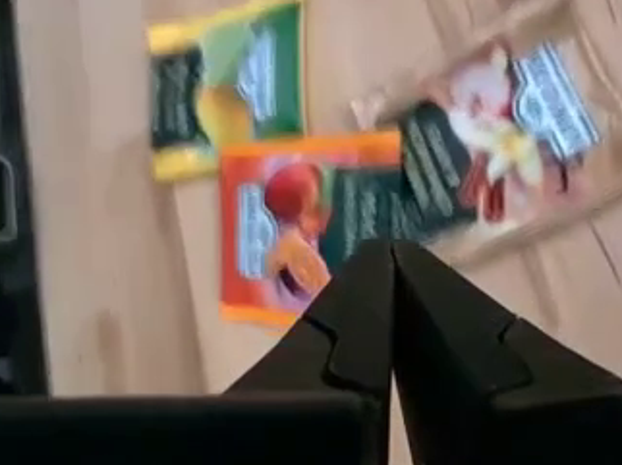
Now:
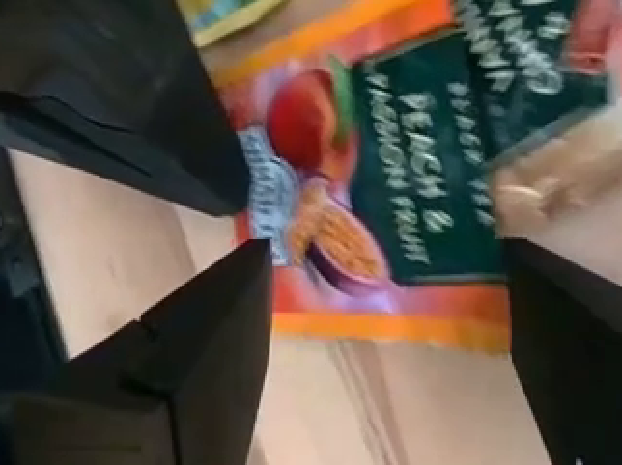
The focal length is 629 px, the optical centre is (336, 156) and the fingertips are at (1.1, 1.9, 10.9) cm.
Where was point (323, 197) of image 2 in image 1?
[300, 240]
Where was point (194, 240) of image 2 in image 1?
[190, 252]
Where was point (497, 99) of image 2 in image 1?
[419, 209]
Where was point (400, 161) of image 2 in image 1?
[355, 230]
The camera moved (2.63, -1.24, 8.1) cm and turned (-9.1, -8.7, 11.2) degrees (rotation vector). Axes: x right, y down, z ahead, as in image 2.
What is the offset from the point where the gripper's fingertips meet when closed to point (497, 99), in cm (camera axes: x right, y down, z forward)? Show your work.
Match in image 1: (419, 209)
Lens distortion: small, but the parallax is too slight for a reliable depth
Depth ≈ 10.1 cm
Right of the camera = (x − centre x) × depth ÷ focal length = (497 − 336) × 10.1 ÷ 629 = 2.6 cm
Down from the camera = (y − centre y) × depth ÷ focal length = (99 − 156) × 10.1 ÷ 629 = -0.9 cm
Offset = (right, down, depth) − fingertips = (2.6, -0.9, 10.1) − (1.1, 1.9, 10.9) = (1.5, -2.8, -0.8) cm
Between the fingers? no
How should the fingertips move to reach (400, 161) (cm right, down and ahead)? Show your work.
Match in image 1: (355, 230)
Lens distortion: small
Corrected for the turn = (355, 230) rotated by (9.1, 8.7, -11.2) degrees = (455, 116)
Shift in x = 455 − 400 = 55 px
Pixels from centre = 455 − 336 = 119 px
Depth = (focal length × move right − pixels from centre × move ahead) ÷ shift = (629 × 2.63 − 119 × 8.1) ÷ 55 = (1654.27 − 963.9) ÷ 55 = 690.37 ÷ 55 = 12.6 cm
Right of the camera = (x − centre x) × depth ÷ focal length = (400 − 336) × 12.6 ÷ 629 = 1.3 cm
Down from the camera = (y − centre y) × depth ÷ focal length = (161 − 156) × 12.6 ÷ 629 = 0.1 cm
Offset = (right, down, depth) − fingertips = (1.3, 0.1, 12.6) − (1.1, 1.9, 10.9) = (0.2, -1.8, 1.7) cm
Between the fingers? no
